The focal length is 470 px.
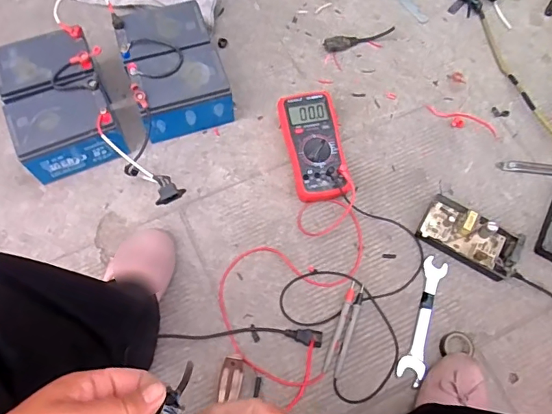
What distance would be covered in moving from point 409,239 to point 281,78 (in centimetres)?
37.3

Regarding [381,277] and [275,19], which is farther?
[275,19]

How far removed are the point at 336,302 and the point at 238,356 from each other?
167 mm

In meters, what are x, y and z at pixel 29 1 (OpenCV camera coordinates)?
(-0.494, -0.412, 0.931)

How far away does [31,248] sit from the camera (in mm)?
730

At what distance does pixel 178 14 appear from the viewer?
0.799m

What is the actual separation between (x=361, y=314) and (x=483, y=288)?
19.7cm

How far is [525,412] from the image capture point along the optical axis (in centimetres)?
65.3

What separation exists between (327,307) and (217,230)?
21.2 cm

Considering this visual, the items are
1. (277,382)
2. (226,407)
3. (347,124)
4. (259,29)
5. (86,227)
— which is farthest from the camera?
(259,29)

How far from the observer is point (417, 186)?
2.584 ft

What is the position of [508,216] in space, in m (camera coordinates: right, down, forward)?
(0.389, 0.017, 0.779)

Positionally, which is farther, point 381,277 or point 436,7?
point 436,7

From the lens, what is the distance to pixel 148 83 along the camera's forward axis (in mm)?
742

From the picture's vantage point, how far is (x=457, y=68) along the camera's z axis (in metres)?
0.884

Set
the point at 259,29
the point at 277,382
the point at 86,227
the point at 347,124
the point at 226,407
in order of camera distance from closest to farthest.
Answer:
the point at 226,407, the point at 277,382, the point at 86,227, the point at 347,124, the point at 259,29

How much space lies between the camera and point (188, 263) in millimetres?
728

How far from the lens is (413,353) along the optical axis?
2.241 ft

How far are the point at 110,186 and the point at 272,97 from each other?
32.5 centimetres

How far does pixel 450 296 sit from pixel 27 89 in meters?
0.733

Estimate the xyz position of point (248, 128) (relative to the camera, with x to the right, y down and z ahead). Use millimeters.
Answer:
(-48, -139, 826)

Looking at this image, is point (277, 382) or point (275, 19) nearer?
point (277, 382)

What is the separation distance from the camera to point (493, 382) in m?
0.665
